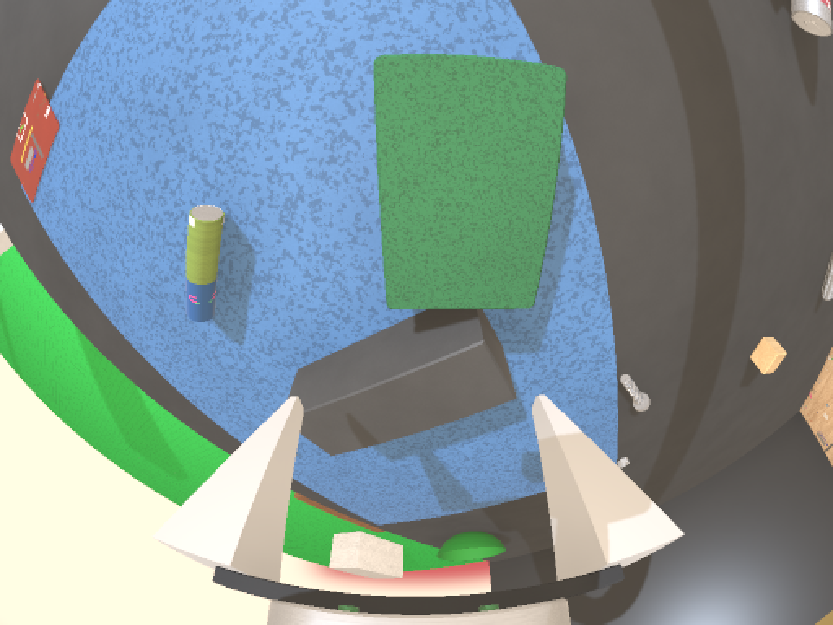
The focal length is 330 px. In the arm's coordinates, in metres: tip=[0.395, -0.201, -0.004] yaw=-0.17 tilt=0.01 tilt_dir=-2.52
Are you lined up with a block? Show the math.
Block: pixel (404, 381)
Spot straight below the gripper: (417, 374)
Gap right in the image ≈ -0.005 m
Gap up in the image ≈ -0.005 m
Image right, in the arm's axes = (cos(yaw), sin(yaw)) = (cos(-0.17), sin(-0.17)) = (0.986, -0.169)
Image up, in the arm's axes = (-sin(yaw), cos(yaw)) = (0.169, 0.986)
Move = gap right × image right + gap up × image up = -0.005 × (0.986, -0.169) + (-0.005) × (0.169, 0.986) = (-0.006, -0.004) m
New position = tip + move = (0.395, -0.201) + (-0.006, -0.004) = (0.389, -0.205) m
Distance to move = √((-0.006)² + (-0.004)²) = 0.007 m
Lined up (within 0.02 m)? 0.007 < 0.02, so yes
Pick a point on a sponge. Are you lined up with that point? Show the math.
Sponge: pixel (466, 178)
Spot straight below the gripper: (417, 374)
Gap right in the image ≈ 0.017 m
Gap up in the image ≈ 0.082 m
Image right, in the arm's axes = (cos(yaw), sin(yaw)) = (cos(-0.17), sin(-0.17)) = (0.986, -0.169)
Image up, in the arm's axes = (-sin(yaw), cos(yaw)) = (0.169, 0.986)
Move = gap right × image right + gap up × image up = 0.017 × (0.986, -0.169) + 0.082 × (0.169, 0.986) = (0.031, 0.078) m
New position = tip + move = (0.395, -0.201) + (0.031, 0.078) = (0.426, -0.123) m
Distance to move = √(0.031² + 0.078²) = 0.084 m
Lined up (within 0.02 m)? 0.084 ≥ 0.02, so no
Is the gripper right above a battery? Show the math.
Battery: pixel (202, 261)
Spot straight below the gripper: (417, 374)
Gap right in the image ≈ -0.106 m
Gap up in the image ≈ 0.048 m
Image right, in the arm's axes = (cos(yaw), sin(yaw)) = (cos(-0.17), sin(-0.17)) = (0.986, -0.169)
Image up, in the arm's axes = (-sin(yaw), cos(yaw)) = (0.169, 0.986)
Move = gap right × image right + gap up × image up = -0.106 × (0.986, -0.169) + 0.048 × (0.169, 0.986) = (-0.096, 0.065) m
New position = tip + move = (0.395, -0.201) + (-0.096, 0.065) = (0.299, -0.136) m
Distance to move = √((-0.096)² + 0.065²) = 0.116 m
Lined up (within 0.02 m)? 0.116 ≥ 0.02, so no
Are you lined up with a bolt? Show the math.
Bolt: pixel (640, 399)
Spot straight below the gripper: (417, 374)
Gap right in the image ≈ 0.181 m
Gap up in the image ≈ -0.078 m
Image right, in the arm's axes = (cos(yaw), sin(yaw)) = (cos(-0.17), sin(-0.17)) = (0.986, -0.169)
Image up, in the arm's axes = (-sin(yaw), cos(yaw)) = (0.169, 0.986)
Move = gap right × image right + gap up × image up = 0.181 × (0.986, -0.169) + (-0.078) × (0.169, 0.986) = (0.165, -0.107) m
New position = tip + move = (0.395, -0.201) + (0.165, -0.107) = (0.560, -0.308) m
Distance to move = √(0.165² + (-0.107)²) = 0.197 m
Lined up (within 0.02 m)? 0.197 ≥ 0.02, so no
